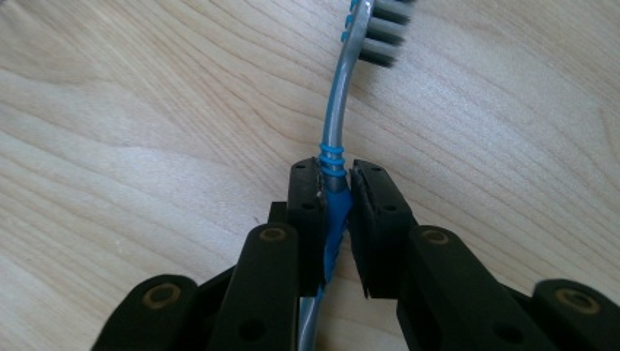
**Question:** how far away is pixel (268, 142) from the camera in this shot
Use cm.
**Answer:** That's 12.0 centimeters.

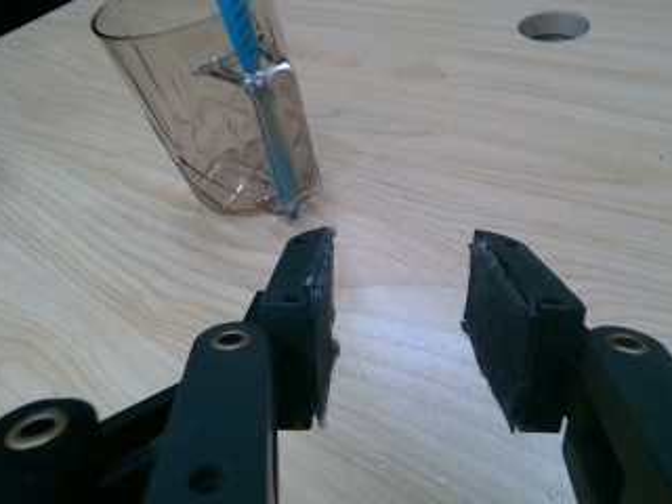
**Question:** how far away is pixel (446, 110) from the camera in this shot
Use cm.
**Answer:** That's 28.1 centimeters.

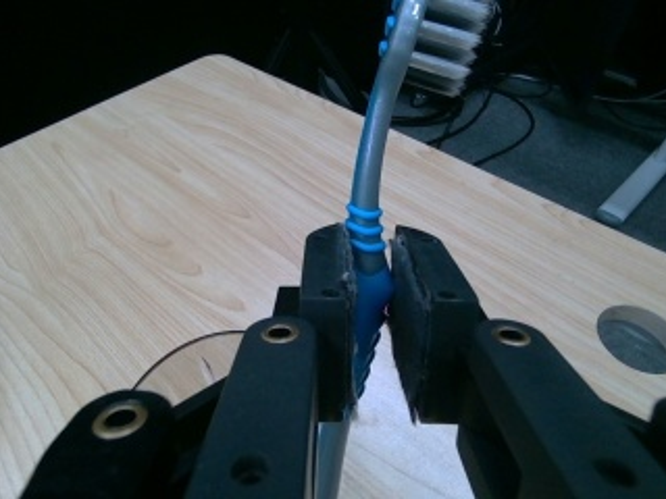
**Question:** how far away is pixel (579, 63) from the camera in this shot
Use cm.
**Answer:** That's 149.2 centimeters.

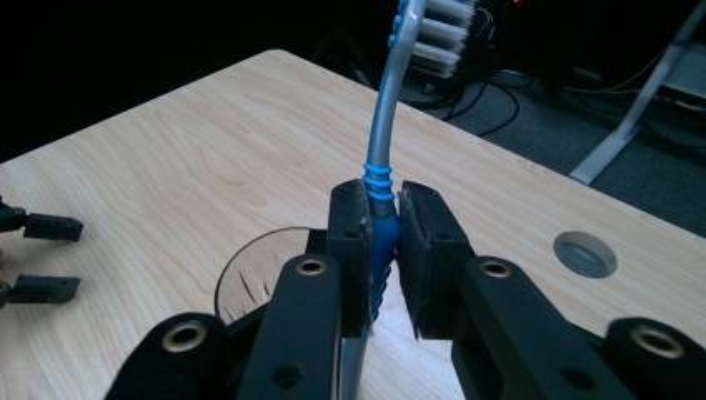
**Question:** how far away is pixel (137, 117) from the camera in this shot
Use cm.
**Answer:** That's 49.1 centimeters.

